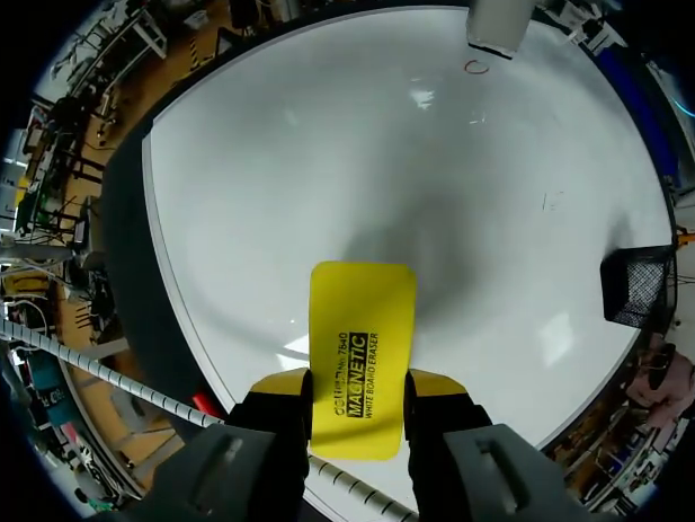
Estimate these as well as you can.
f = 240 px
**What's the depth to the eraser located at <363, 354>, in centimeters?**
10.3 centimeters.

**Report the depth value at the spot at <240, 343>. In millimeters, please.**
169 millimeters.

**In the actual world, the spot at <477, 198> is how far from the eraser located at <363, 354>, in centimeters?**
14.3 centimeters.

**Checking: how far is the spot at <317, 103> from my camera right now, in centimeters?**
17.4 centimeters.

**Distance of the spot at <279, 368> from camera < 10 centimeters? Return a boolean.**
False

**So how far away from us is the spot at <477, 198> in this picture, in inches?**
6.3 inches.

